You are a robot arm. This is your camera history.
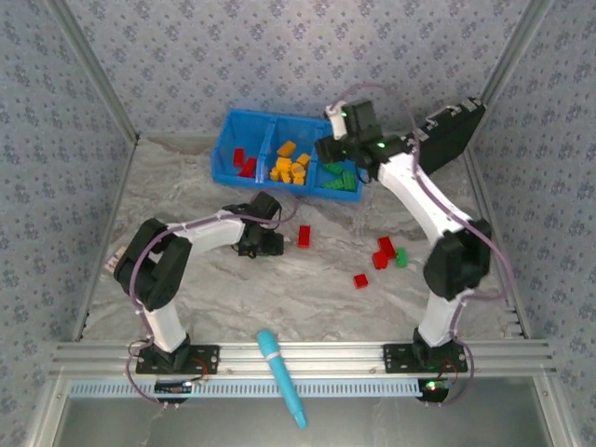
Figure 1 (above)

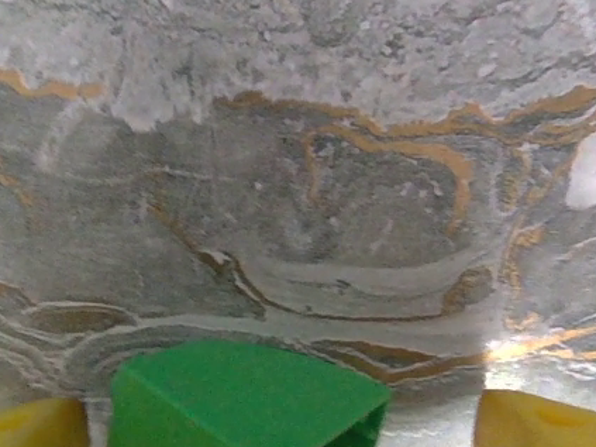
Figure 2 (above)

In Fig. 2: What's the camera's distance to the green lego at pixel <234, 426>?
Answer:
70 millimetres
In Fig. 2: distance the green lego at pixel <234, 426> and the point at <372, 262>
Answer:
36 millimetres
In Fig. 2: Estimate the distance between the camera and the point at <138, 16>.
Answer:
77 millimetres
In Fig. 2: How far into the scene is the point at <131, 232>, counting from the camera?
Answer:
85 millimetres
